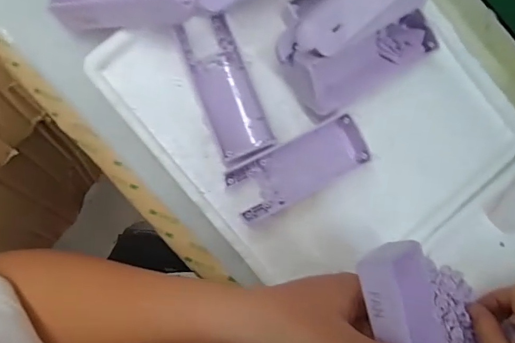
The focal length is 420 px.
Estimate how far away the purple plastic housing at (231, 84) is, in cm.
31.5
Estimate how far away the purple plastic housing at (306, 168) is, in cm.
32.0
